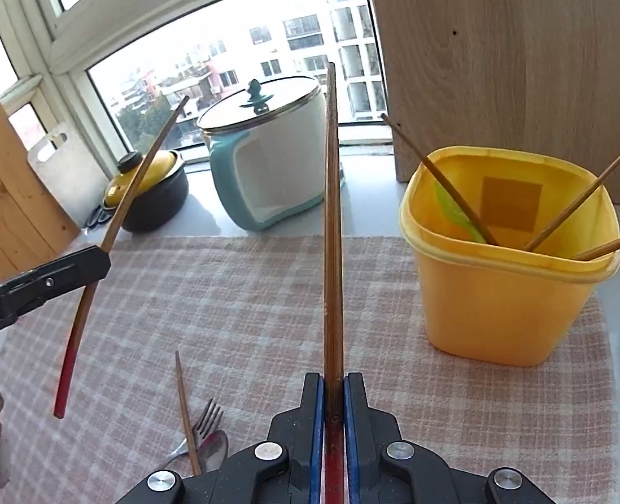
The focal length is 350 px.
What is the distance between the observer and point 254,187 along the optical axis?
410mm

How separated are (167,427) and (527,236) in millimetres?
383

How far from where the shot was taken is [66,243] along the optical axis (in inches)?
25.79

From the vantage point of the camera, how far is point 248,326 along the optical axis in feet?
1.17

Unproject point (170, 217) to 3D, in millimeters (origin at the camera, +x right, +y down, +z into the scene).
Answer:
(-242, -63, 569)

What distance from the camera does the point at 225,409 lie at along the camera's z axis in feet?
0.96

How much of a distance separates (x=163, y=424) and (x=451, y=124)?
47.5 centimetres

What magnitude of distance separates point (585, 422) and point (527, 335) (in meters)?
0.10

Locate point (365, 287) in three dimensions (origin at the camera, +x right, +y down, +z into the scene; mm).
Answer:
(57, 36, 352)

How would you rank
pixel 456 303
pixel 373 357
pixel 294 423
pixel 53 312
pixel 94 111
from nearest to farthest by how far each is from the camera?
pixel 294 423
pixel 456 303
pixel 373 357
pixel 53 312
pixel 94 111

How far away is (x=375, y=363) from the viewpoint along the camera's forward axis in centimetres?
28.9

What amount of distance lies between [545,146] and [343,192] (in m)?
0.28

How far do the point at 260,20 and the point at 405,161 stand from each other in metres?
0.34

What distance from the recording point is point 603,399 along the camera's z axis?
190 mm

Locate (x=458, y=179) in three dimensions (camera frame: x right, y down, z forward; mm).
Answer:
(116, -60, 255)

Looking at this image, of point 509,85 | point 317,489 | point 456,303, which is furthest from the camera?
point 509,85

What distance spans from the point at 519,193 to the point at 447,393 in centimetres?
17.4

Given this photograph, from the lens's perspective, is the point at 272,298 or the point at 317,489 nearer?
the point at 317,489

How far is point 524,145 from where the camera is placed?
366mm

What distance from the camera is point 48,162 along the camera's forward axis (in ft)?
1.93

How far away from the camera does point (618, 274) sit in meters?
0.27

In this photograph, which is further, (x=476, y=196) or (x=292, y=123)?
(x=292, y=123)

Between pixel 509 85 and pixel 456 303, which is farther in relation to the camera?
pixel 509 85
